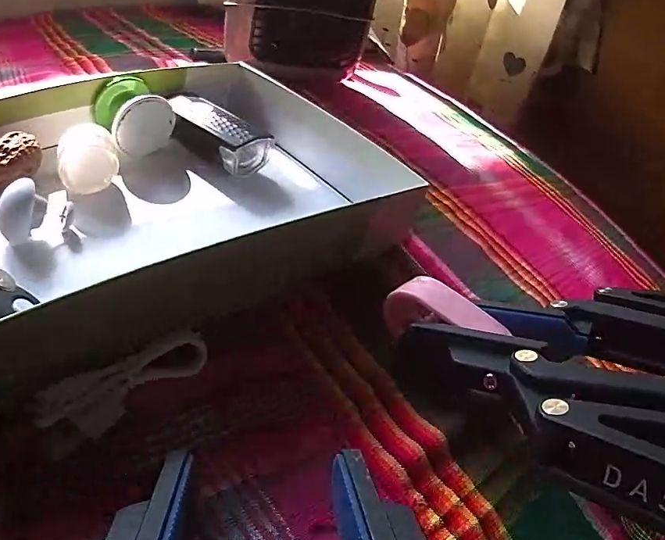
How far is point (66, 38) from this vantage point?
374 mm

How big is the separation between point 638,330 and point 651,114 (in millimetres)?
966

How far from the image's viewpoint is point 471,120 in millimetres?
452

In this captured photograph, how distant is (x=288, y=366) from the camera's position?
6.21 inches

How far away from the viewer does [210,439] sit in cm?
12.9

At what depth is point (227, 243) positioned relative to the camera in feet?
0.46

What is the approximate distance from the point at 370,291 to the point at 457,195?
131mm

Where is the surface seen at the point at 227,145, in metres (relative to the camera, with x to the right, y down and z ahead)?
(-0.048, -0.059, 0.218)

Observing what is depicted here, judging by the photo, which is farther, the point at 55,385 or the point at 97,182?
the point at 97,182

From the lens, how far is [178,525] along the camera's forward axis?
0.270 ft

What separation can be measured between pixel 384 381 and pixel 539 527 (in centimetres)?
7.7

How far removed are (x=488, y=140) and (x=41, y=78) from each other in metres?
0.37

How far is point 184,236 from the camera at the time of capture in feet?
0.62

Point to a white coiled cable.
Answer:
(118, 382)

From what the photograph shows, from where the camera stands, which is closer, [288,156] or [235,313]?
[235,313]

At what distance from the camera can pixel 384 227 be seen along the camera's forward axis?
0.672ft

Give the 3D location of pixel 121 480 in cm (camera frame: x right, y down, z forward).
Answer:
(-5.6, 5.5, 11.1)

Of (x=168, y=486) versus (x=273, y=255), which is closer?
(x=168, y=486)
